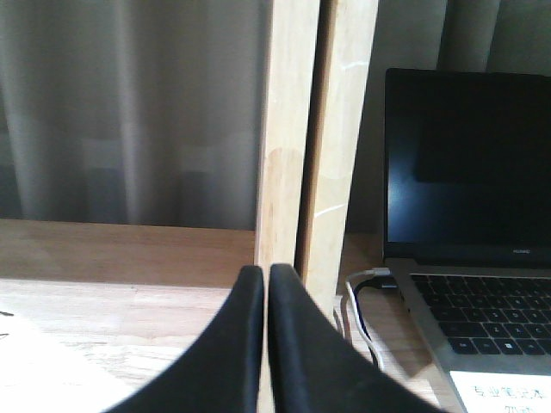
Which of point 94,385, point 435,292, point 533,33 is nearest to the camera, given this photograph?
point 94,385

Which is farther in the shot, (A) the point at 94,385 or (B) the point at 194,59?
(B) the point at 194,59

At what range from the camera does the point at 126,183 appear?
60.5 centimetres

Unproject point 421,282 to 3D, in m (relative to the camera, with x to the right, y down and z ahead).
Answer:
(0.160, 0.095, 0.437)

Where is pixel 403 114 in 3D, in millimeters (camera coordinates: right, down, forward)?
(152, -82, 469)

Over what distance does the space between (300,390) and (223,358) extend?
0.015 m

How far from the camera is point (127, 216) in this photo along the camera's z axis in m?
0.620

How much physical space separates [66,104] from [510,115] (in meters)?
0.542

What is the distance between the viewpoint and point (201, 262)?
19.74 inches

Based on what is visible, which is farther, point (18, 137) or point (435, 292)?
point (18, 137)

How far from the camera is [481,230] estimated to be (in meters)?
0.483

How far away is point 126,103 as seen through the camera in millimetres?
576

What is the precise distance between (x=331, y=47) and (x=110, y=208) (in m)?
0.510

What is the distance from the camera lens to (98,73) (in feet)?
1.846

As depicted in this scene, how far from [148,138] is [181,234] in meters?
0.141

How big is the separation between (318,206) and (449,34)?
44.3 centimetres

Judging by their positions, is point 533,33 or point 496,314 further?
point 533,33

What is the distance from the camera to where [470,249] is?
488 millimetres

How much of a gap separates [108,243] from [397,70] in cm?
39.8

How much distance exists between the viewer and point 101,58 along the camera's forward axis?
21.90 inches

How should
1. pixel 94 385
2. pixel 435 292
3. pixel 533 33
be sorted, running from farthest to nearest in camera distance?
1. pixel 533 33
2. pixel 435 292
3. pixel 94 385

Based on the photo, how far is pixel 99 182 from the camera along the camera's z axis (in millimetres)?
606

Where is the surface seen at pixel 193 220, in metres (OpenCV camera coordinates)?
(-0.103, 0.047, 0.628)
